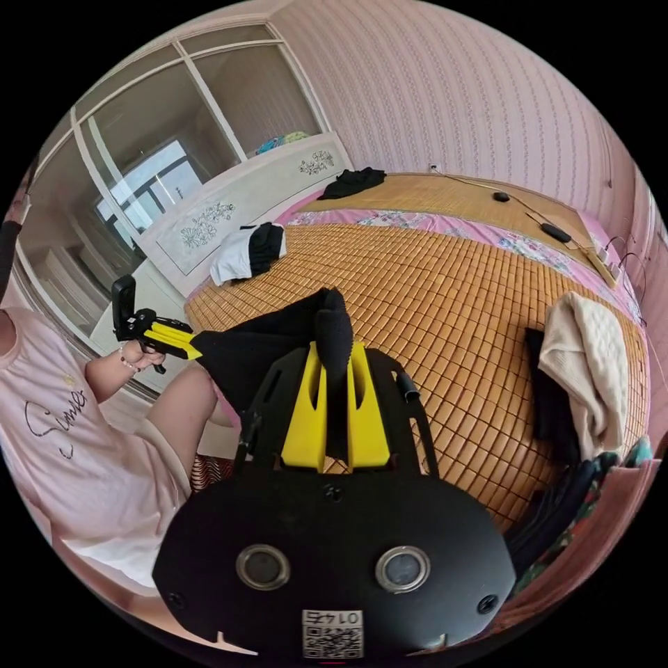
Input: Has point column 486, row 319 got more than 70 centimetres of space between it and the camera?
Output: no
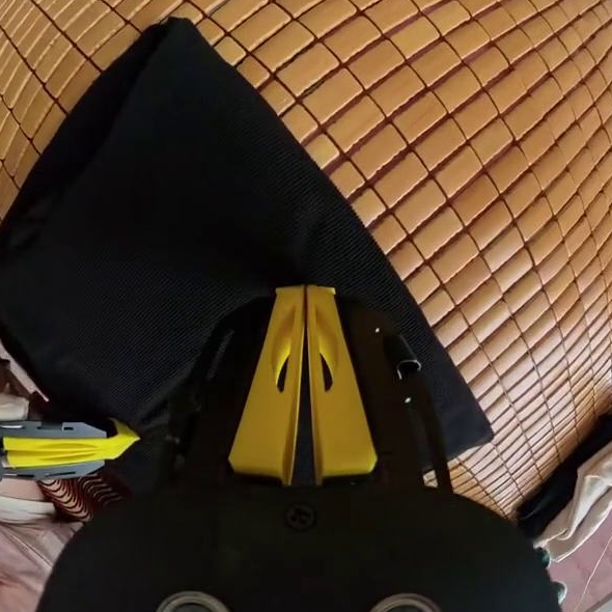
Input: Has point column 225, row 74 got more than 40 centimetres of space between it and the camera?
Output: no
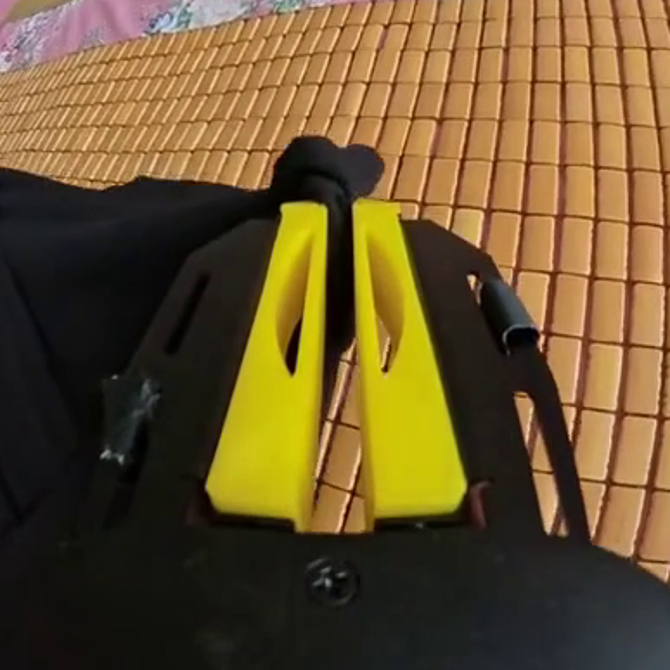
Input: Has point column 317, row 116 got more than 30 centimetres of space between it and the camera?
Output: yes
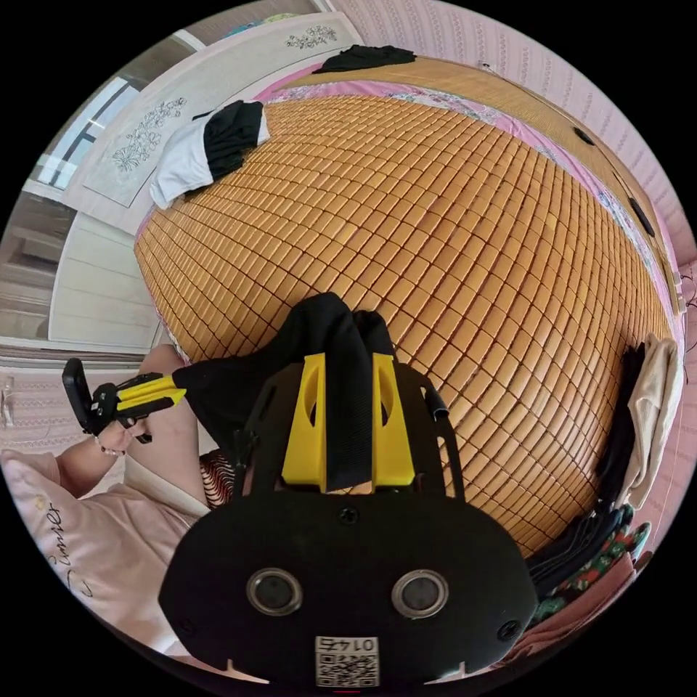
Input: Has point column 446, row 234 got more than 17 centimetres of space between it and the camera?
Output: yes
